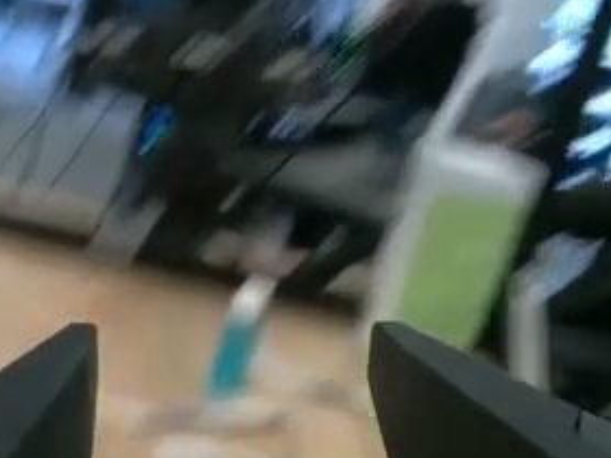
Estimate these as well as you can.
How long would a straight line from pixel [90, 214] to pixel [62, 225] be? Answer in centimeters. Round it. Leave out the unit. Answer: 7
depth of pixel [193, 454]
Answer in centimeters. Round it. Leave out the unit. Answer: 46
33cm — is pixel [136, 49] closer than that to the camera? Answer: No.
